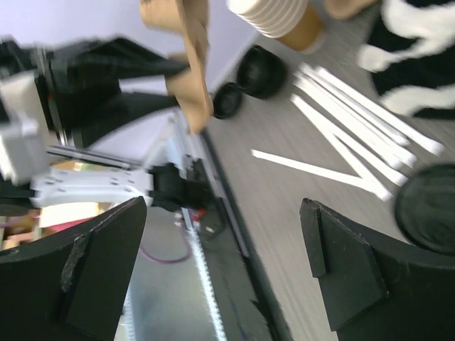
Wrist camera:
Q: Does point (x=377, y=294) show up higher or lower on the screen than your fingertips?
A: Lower
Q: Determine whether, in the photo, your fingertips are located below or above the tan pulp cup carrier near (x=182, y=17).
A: Below
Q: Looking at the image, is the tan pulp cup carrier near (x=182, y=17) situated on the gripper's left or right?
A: Left
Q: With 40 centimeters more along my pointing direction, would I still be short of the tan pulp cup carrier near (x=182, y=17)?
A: Nope
